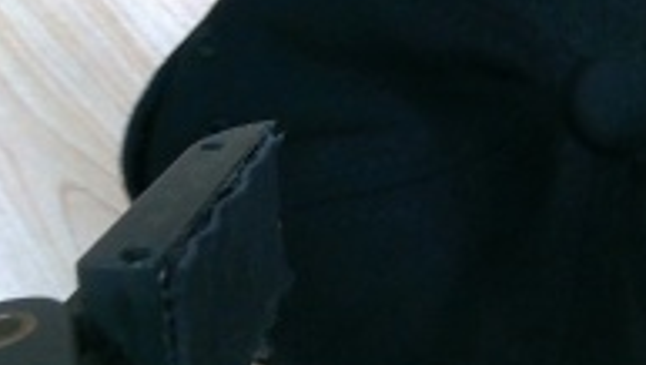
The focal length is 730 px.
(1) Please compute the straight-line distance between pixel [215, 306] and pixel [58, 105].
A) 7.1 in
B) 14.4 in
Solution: A
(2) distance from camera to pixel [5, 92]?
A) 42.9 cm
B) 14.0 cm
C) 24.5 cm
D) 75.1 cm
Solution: C
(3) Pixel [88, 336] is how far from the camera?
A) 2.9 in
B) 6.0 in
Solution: A
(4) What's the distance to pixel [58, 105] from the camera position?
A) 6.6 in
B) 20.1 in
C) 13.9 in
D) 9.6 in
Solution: D
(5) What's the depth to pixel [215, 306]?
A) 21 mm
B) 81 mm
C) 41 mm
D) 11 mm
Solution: B
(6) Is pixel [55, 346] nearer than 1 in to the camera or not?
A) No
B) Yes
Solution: A
